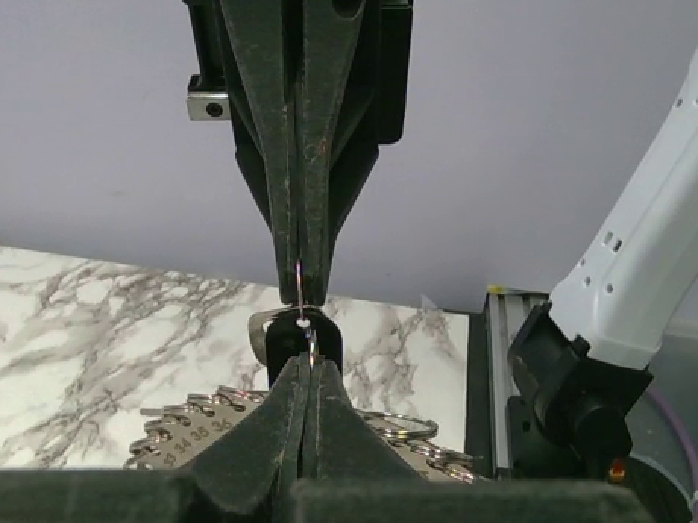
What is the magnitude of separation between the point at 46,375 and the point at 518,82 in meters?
0.553

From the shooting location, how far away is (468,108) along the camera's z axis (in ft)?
2.137

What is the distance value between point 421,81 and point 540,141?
14.6 centimetres

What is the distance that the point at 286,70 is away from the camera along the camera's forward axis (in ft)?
0.532

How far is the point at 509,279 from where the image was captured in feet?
2.414

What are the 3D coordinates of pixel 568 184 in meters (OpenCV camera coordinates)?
(0.244, -0.085, 0.673)

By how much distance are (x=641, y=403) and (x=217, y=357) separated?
417 mm

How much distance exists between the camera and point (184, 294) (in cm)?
69.4

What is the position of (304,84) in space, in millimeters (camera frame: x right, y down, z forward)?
(-12, -48, 163)

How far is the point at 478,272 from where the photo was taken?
73.7 cm

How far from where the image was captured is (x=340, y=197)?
0.193m

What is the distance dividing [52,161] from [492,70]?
0.550m

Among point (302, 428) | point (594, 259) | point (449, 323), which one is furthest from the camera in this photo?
point (449, 323)

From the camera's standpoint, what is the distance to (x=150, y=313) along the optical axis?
65.6 cm

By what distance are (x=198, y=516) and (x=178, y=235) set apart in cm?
77.4

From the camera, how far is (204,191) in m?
0.747

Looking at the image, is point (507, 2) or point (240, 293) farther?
point (240, 293)

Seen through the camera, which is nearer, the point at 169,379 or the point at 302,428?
the point at 302,428

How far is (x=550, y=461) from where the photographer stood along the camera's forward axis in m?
0.429

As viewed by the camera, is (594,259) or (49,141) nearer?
(594,259)

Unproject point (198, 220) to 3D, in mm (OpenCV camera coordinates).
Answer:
(-195, -52, 767)

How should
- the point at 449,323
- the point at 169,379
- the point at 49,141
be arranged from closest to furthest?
the point at 169,379, the point at 449,323, the point at 49,141
